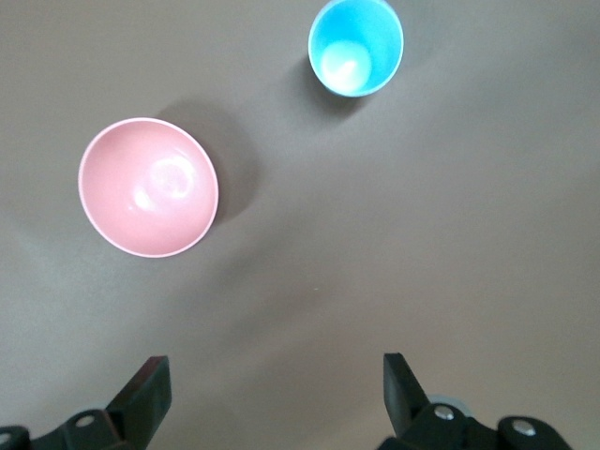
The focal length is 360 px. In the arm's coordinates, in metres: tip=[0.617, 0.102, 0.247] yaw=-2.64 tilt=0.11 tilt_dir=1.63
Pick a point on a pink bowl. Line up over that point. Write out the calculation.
Pink bowl: at (149, 186)
Where the gripper would land: (300, 232)
Error right in the picture ≈ -0.161 m
Error up in the picture ≈ 0.055 m
Picture right, in the arm's axes = (cos(yaw), sin(yaw)) = (cos(-2.64), sin(-2.64)) = (-0.877, -0.481)
Picture up, in the arm's axes = (-sin(yaw), cos(yaw)) = (0.481, -0.877)
Move = error right × picture right + error up × picture up = -0.161 × (-0.877, -0.481) + 0.055 × (0.481, -0.877) = (0.168, 0.029) m
Target = tip + move = (0.617, 0.102) + (0.168, 0.029) = (0.785, 0.131) m
Length of the move = √(0.168² + 0.029²) = 0.170 m
Lined up already (within 0.02 m)? 0.170 ≥ 0.02, so no
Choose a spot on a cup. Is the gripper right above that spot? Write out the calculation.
Cup: at (355, 47)
Where the gripper would land: (300, 232)
Error right in the picture ≈ 0.058 m
Error up in the picture ≈ 0.189 m
Picture right, in the arm's axes = (cos(yaw), sin(yaw)) = (cos(-2.64), sin(-2.64)) = (-0.877, -0.481)
Picture up, in the arm's axes = (-sin(yaw), cos(yaw)) = (0.481, -0.877)
Move = error right × picture right + error up × picture up = 0.058 × (-0.877, -0.481) + 0.189 × (0.481, -0.877) = (0.040, -0.194) m
Target = tip + move = (0.617, 0.102) + (0.040, -0.194) = (0.657, -0.092) m
Length of the move = √(0.040² + (-0.194)²) = 0.198 m
Lined up (within 0.02 m)? 0.198 ≥ 0.02, so no
